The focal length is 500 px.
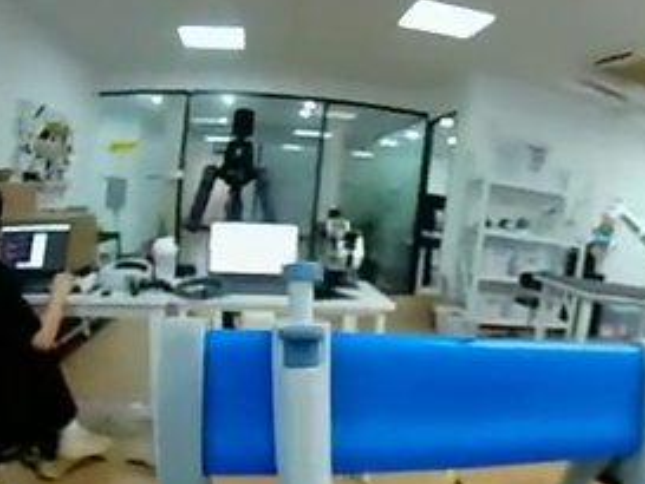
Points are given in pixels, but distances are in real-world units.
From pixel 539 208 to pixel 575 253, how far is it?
0.620 m

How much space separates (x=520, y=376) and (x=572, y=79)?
15.827 feet

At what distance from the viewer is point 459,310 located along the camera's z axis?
14.323 feet

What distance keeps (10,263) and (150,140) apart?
4.128m

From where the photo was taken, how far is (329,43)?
15.124 ft

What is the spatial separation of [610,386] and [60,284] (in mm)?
1712

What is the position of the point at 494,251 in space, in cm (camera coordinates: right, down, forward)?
(164.4, 5.7, 463.4)

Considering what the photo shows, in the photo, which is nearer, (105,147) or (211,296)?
(211,296)

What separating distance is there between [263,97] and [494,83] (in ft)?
8.635

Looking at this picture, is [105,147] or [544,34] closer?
[544,34]

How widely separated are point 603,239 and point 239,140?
2.283m

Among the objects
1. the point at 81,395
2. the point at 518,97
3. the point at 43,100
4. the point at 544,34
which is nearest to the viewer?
the point at 81,395

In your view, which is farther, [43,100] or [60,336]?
[43,100]

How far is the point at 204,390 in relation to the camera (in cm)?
21.9

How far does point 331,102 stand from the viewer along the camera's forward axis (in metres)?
5.926

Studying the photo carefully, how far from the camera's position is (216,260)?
1.985m

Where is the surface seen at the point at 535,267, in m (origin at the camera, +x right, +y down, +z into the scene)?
(2.103, 0.205, 4.690)

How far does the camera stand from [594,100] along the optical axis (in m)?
4.641

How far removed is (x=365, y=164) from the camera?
6.026 m

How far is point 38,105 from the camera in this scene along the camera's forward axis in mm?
3918

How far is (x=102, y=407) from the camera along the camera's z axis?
2.189 m

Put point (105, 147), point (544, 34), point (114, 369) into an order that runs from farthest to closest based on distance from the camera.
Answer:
point (105, 147)
point (544, 34)
point (114, 369)

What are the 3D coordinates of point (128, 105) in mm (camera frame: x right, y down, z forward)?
(-2318, -1726, 5587)
